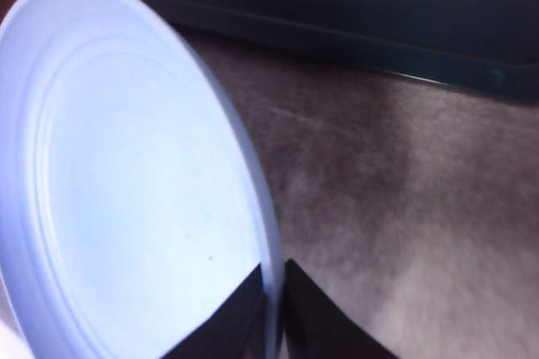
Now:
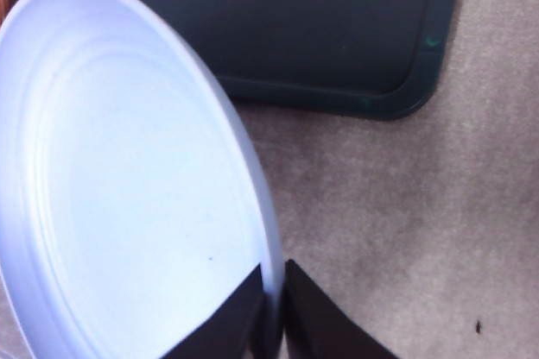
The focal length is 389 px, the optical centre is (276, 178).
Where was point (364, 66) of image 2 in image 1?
[499, 10]
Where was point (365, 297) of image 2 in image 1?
out of view
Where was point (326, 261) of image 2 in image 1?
[399, 305]
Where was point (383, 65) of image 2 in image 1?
[534, 11]
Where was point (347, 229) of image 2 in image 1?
[438, 265]
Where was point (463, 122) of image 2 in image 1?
out of view
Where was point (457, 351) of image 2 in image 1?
out of view
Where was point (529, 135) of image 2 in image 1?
out of view
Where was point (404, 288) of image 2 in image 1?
out of view
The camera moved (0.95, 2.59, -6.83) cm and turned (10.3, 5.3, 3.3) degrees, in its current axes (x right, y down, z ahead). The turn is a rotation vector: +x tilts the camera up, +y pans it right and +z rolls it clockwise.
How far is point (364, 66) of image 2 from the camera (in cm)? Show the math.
In image 1: (499, 10)
Lens distortion: small
With the camera's turn undone = (499, 10) rotated by (-10.3, -5.3, -3.3) degrees = (435, 83)
Parallax in x = 435 - 364 = 71 px
Pixels from centre = 435 - 276 = 159 px
Depth = (focal length * move right - pixels from centre * move ahead) / parallax = (389 * 0.95 - 159 * (-6.83)) / 71 = (369.55 - (-1085.97)) / 71 = 1455.52 / 71 = 20.5 cm
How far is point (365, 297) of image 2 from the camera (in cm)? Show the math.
In image 1: out of view, so can't triangulate
Depth by eye: about 19.7 cm
